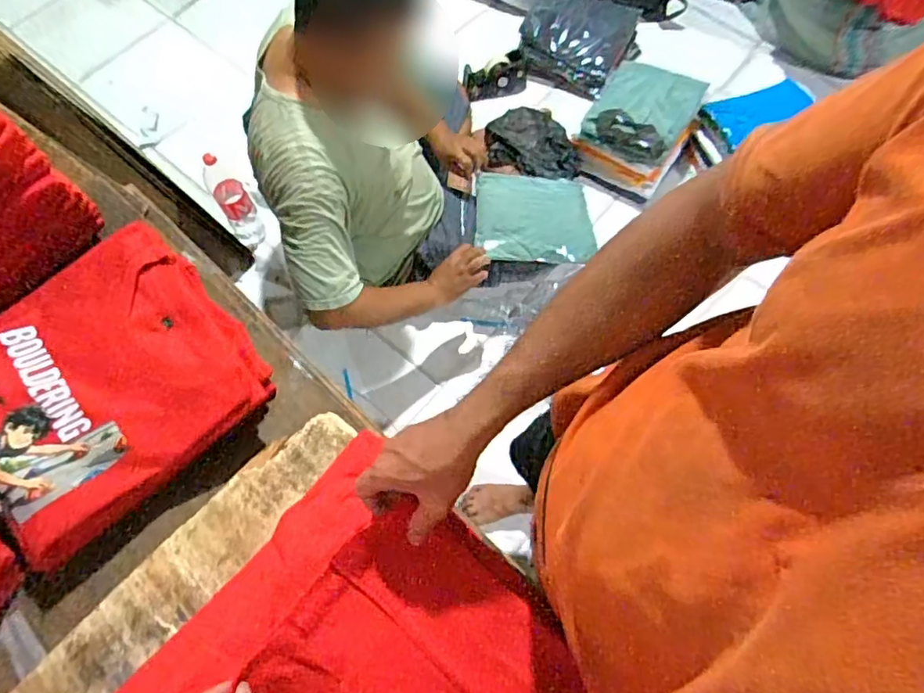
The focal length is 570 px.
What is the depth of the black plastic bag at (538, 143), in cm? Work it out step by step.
Edge pixels: (486, 145), (574, 145)
True size ≈ 25.6 cm
Apparent size = 574 - 486 = 88 px
Depth = focal length * true size / apparent size = 570 * 25.6 / 88 = 165.8 cm
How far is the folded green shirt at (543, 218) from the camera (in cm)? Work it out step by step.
Edge pixels: (475, 224), (592, 224)
True size ≈ 29.1 cm
Apparent size = 592 - 475 = 117 px
Depth = focal length * true size / apparent size = 570 * 29.1 / 117 = 141.8 cm
